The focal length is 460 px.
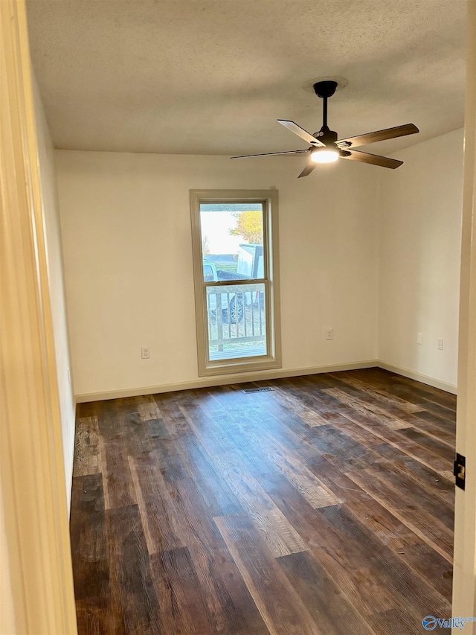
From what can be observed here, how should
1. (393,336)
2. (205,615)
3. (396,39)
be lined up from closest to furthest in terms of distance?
(205,615) < (396,39) < (393,336)

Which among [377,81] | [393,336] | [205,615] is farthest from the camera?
[393,336]

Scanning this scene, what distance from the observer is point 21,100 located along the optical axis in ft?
2.07

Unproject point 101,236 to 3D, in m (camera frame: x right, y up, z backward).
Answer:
(-1.34, 0.80, -4.48)

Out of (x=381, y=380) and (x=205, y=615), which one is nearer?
(x=205, y=615)

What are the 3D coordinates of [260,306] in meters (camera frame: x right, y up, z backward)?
(0.26, 0.13, -5.20)

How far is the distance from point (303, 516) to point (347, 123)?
3.02 m

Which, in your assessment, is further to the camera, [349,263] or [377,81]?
[349,263]

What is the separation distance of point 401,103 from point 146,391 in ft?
11.4

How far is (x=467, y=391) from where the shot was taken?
0.96 meters

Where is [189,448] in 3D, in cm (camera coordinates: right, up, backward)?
(-36, -98, -340)

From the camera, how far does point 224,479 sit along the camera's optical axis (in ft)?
9.60

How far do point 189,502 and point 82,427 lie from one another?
1.63m

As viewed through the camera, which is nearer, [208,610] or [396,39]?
[208,610]

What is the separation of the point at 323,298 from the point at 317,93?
273 centimetres

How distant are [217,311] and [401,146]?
258 cm

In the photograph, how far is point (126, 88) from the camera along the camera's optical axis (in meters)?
2.81

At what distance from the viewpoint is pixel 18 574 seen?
65cm

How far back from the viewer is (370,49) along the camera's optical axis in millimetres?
2404

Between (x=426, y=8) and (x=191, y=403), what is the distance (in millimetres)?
3505

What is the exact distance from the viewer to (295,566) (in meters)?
2.08

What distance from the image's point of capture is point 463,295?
959 millimetres

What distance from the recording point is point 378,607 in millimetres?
1819
